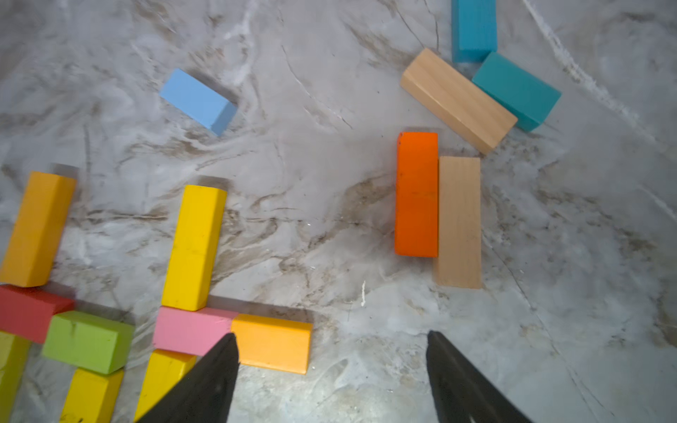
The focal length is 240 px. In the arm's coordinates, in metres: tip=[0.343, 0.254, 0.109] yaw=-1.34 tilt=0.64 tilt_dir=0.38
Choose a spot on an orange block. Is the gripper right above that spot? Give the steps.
Orange block: pixel (416, 194)
Where the gripper would land: (347, 301)
Offset right in the picture ≈ 0.053 m
Offset up in the picture ≈ 0.075 m
Picture right, in the arm's axes = (cos(yaw), sin(yaw)) = (cos(-1.34), sin(-1.34)) = (0.229, -0.973)
Picture up, in the arm's axes = (-sin(yaw), cos(yaw)) = (0.973, 0.229)
Move = offset right * picture right + offset up * picture up = 0.053 * (0.229, -0.973) + 0.075 * (0.973, 0.229) = (0.085, -0.034) m
Target = tip + move = (0.343, 0.254) + (0.085, -0.034) = (0.428, 0.220) m
Length of the move = sqrt(0.085^2 + (-0.034)^2) = 0.092 m
Lined up (within 0.02 m)? 0.092 >= 0.02, so no
